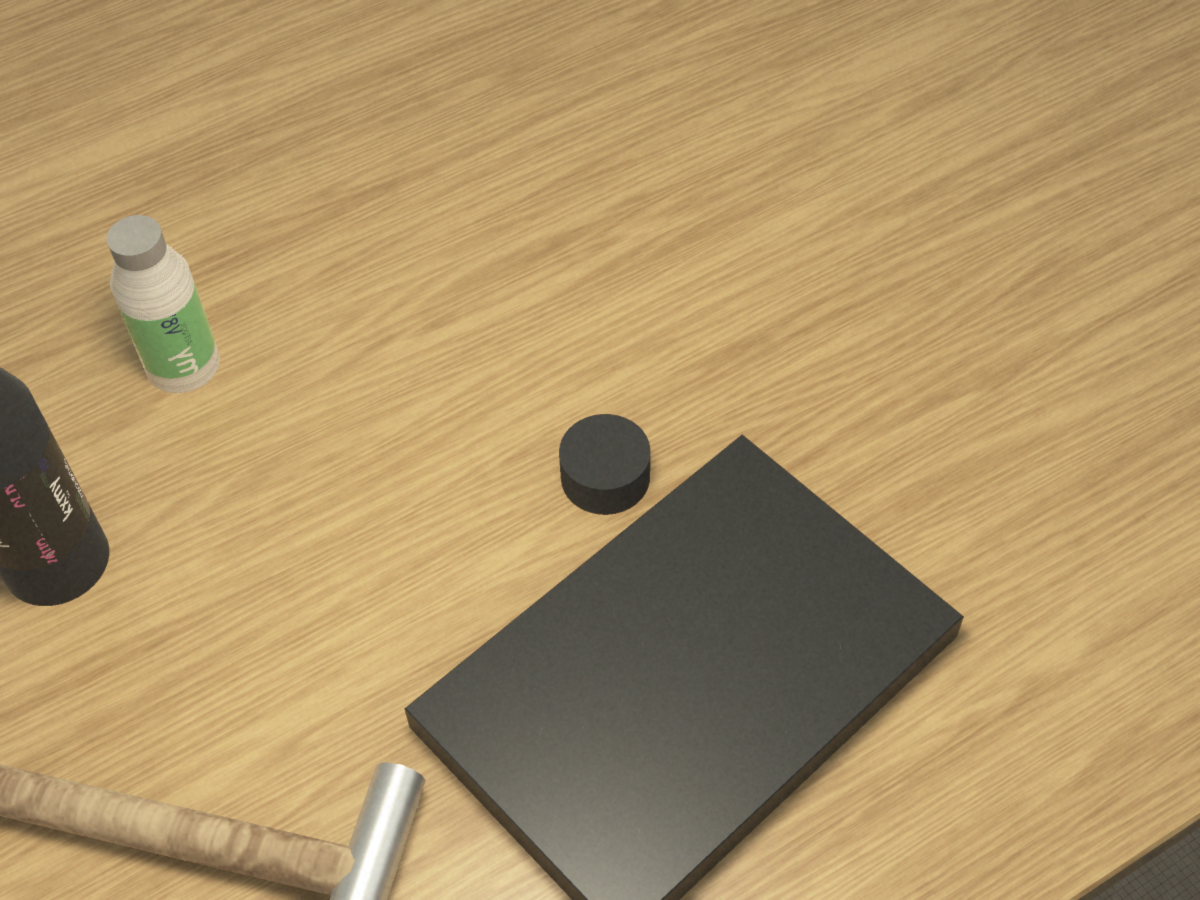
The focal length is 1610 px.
Is the spot at x=677, y=714 out past 1 m from the camera? Yes or no?
no
Relative to the camera, is the spot at x=739, y=170 farther off than the spot at x=374, y=822? Yes or no?
yes
What's the depth to the box seen at x=682, y=680? Report lengths in meters.
Roughly 0.832 m.
The cap seen at x=605, y=464: less than 0.6 m from camera? Yes or no?
no
